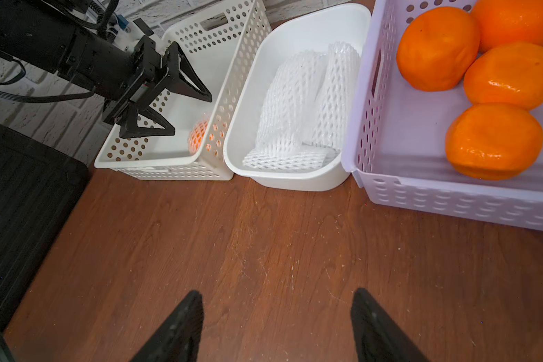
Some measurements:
Q1. Left or right: which direction should I push the lilac basket @ (396, 179) to close its gap with the photo's centre line?
A1. left

Q2. In a 1x2 grid whose cells are indexed by increasing x, which cell contains the lilac basket @ (396, 179), column 0 or column 1?
A2. column 1

Q3. To grab the orange @ (437, 49), should the gripper head left or right in the camera's view?
A3. right

Q4. Say the orange @ (437, 49) is blown leftward. Does it drift toward the middle or the edge of the image?
A4. the middle

